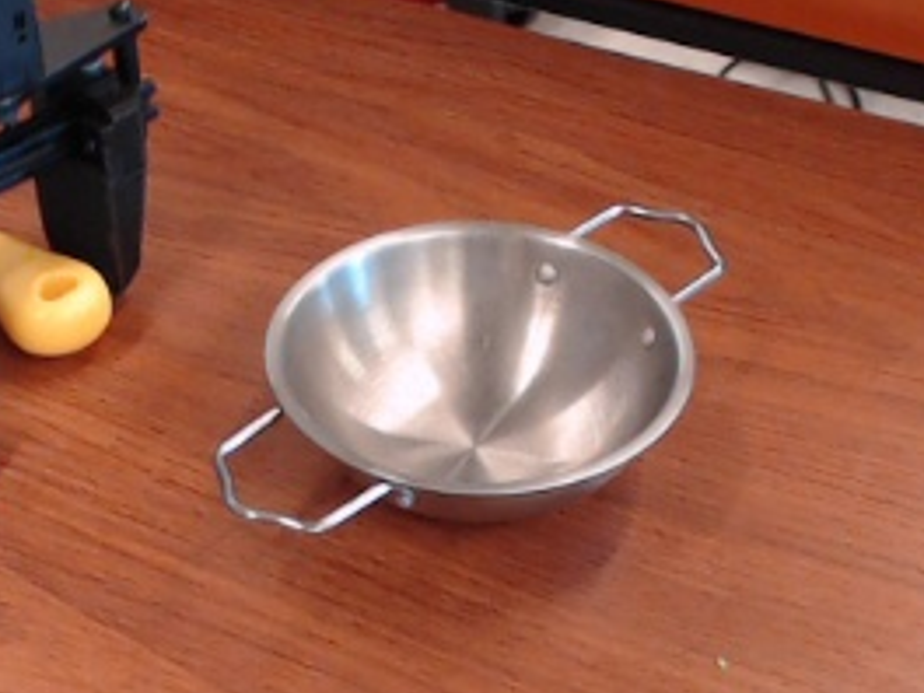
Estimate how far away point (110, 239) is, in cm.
53.7
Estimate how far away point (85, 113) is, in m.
0.52
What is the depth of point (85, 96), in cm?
52.1
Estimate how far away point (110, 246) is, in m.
0.54
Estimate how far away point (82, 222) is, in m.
0.54
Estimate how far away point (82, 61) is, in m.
0.51
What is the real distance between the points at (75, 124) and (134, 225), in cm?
3.1
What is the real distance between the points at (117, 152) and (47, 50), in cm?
3.0
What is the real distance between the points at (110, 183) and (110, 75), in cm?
2.6
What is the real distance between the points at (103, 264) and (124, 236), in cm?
1.2
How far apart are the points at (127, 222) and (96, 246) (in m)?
0.01
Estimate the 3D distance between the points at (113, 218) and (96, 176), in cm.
1.1
